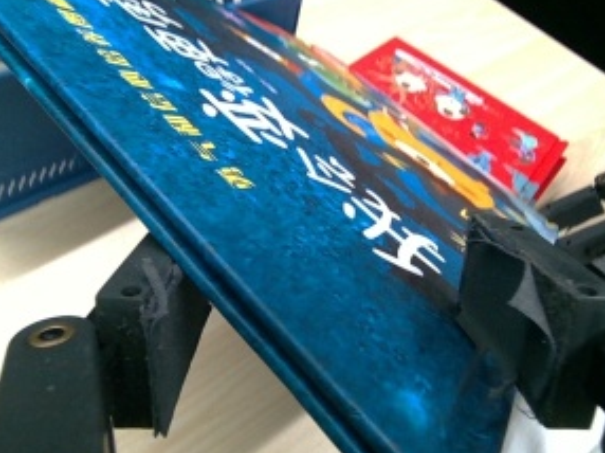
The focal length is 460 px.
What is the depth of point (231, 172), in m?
0.11
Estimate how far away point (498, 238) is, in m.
0.09
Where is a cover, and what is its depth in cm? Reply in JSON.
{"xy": [305, 197], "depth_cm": 12.2}
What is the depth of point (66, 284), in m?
0.27
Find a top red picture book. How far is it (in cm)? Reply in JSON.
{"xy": [508, 145], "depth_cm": 35.2}
